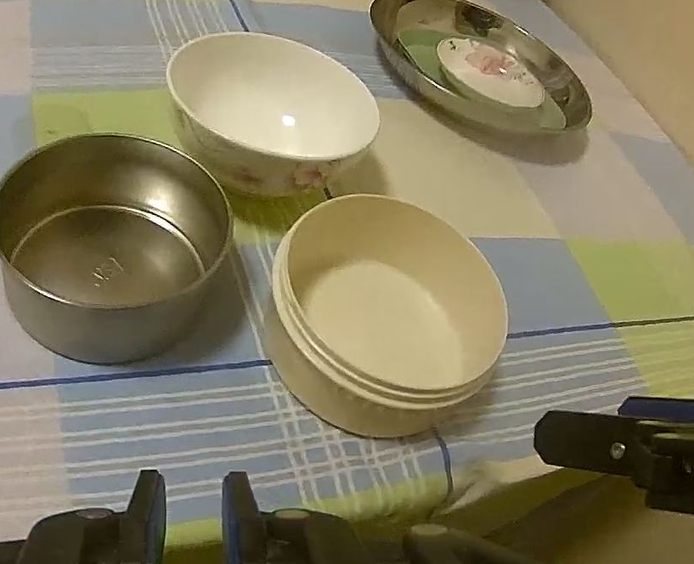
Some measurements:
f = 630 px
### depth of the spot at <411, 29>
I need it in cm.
~55.7 centimeters

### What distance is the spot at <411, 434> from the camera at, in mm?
~303 millimeters

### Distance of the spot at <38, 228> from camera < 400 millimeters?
Yes

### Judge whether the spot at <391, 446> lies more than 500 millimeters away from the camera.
No

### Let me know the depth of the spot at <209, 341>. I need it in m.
~0.303 meters

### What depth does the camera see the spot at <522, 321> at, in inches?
~15.2 inches

